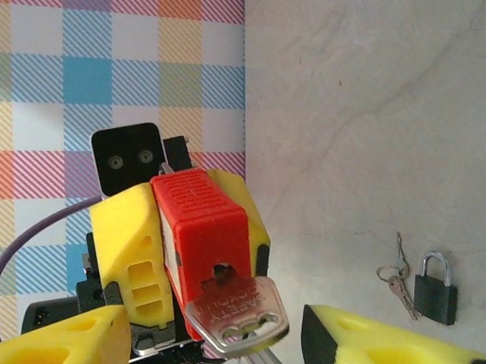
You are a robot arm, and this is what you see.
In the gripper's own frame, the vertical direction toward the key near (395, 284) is down.
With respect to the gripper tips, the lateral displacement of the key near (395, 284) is 16.1 cm right.
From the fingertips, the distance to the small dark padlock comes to 25.2 cm.
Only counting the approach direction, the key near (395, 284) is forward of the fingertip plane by 18.5 cm.
